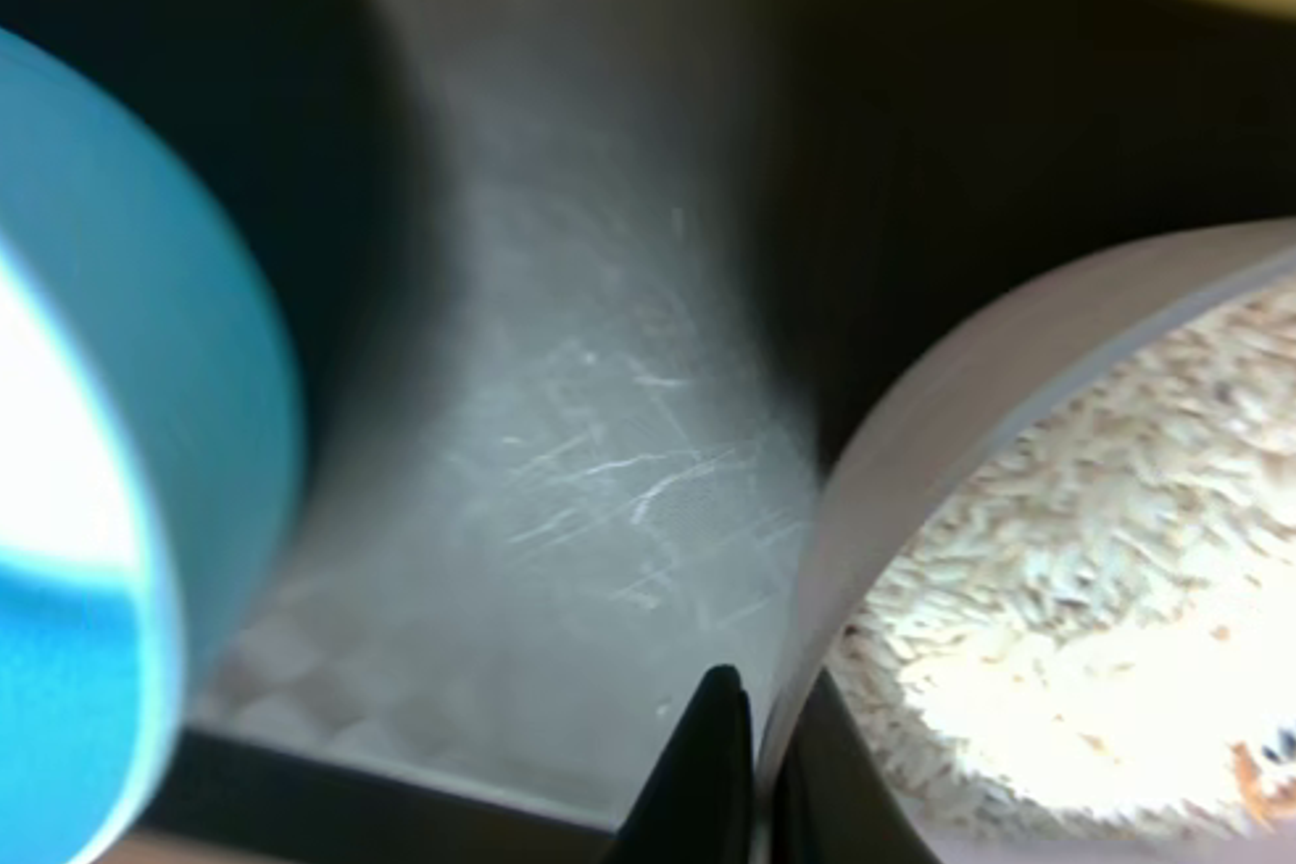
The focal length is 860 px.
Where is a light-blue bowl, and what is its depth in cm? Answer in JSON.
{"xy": [109, 443], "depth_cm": 7.7}
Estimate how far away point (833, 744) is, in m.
0.07
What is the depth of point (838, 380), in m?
0.12
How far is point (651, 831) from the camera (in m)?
0.06
